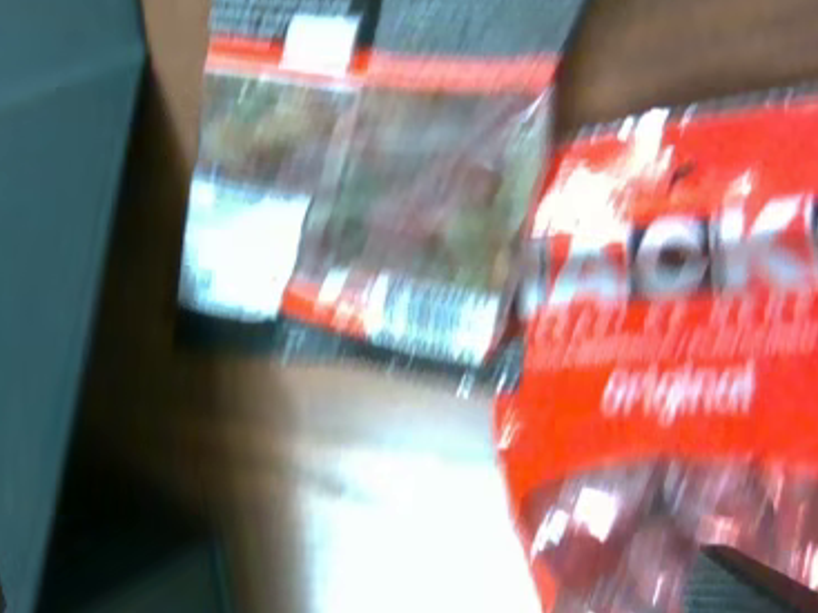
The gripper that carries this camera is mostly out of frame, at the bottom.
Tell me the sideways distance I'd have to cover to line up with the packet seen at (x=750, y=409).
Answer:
86 mm right
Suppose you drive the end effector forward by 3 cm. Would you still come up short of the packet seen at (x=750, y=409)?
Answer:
yes
